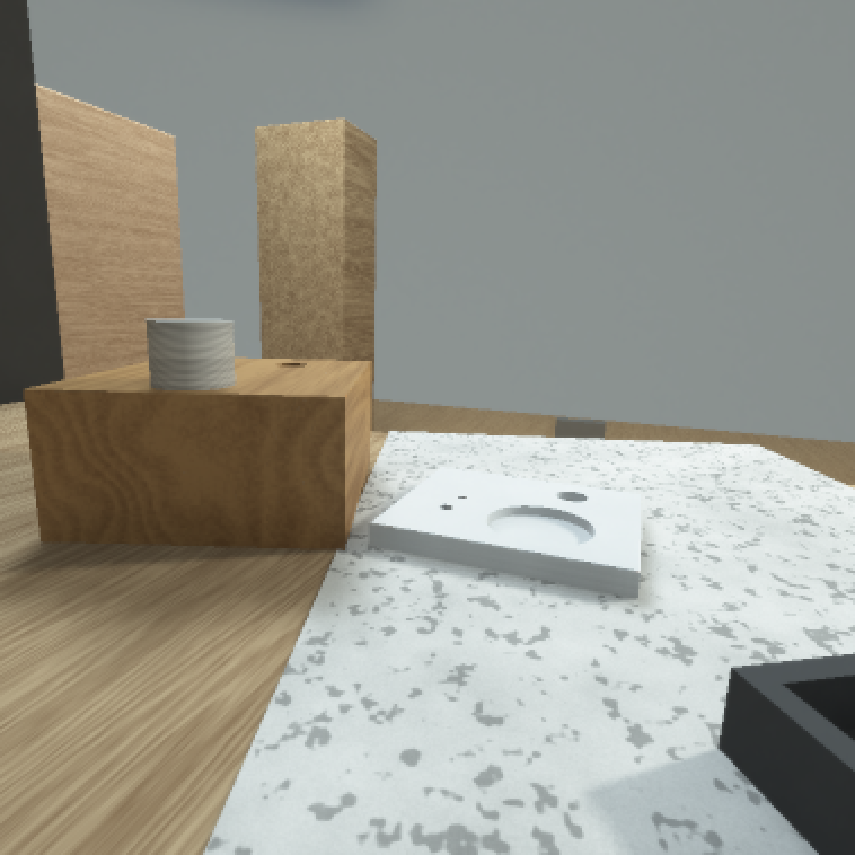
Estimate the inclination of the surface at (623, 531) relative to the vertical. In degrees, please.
90
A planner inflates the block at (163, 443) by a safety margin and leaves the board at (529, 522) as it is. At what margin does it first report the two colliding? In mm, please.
10
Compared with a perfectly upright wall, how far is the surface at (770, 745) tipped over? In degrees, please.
0
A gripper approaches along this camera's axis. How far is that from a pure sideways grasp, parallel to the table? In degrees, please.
12
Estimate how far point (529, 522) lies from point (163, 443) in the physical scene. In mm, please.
173
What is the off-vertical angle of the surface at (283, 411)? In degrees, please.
0
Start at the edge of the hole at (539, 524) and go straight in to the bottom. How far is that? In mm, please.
5
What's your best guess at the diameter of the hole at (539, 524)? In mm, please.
49
